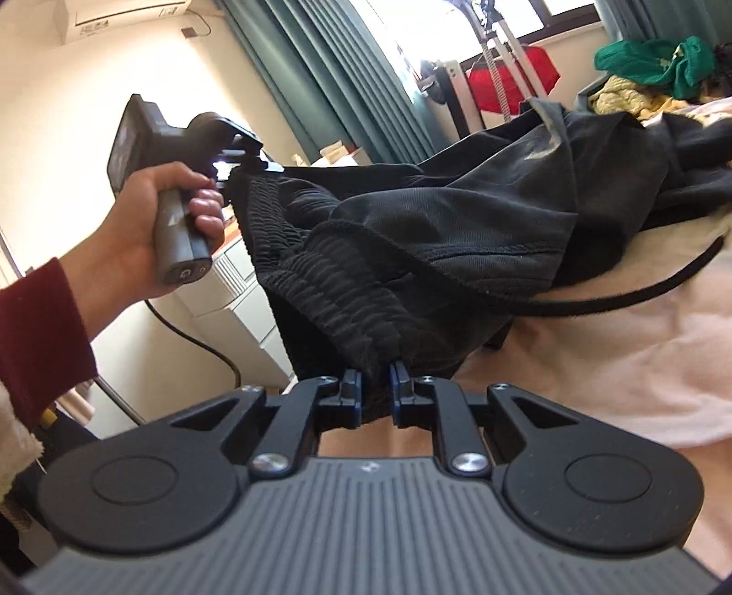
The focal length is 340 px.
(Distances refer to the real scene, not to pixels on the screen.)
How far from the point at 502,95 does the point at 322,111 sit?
119.9cm

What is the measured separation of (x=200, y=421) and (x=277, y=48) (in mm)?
2241

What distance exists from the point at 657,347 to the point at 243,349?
4.245 ft

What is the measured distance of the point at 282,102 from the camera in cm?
189.6

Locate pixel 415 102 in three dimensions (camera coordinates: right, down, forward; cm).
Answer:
(22.2, -96.0, 160.2)

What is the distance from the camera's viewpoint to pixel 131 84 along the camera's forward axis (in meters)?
1.147

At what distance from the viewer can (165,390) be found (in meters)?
1.174

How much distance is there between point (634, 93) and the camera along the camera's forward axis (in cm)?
88.9

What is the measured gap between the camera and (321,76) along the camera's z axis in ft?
5.617

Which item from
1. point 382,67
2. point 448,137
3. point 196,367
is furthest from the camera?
point 448,137

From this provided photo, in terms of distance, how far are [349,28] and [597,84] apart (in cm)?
127.1

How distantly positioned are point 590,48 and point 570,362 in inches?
67.65

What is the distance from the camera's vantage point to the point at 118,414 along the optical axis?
38.97 inches

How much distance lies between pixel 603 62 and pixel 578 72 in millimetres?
245

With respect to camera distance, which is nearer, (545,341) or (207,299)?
(545,341)

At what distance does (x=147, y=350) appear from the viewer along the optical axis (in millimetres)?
1150

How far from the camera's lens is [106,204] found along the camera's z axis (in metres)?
1.076

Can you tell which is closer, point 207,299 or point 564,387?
point 564,387

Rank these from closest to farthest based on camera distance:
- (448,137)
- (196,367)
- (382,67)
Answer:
1. (196,367)
2. (382,67)
3. (448,137)

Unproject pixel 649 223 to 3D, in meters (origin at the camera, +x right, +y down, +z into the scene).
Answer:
(0.292, -0.066, 0.269)

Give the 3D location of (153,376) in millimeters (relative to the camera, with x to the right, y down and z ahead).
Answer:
(-897, 371, 1146)

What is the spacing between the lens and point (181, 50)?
4.520 feet

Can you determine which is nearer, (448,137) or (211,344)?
(211,344)
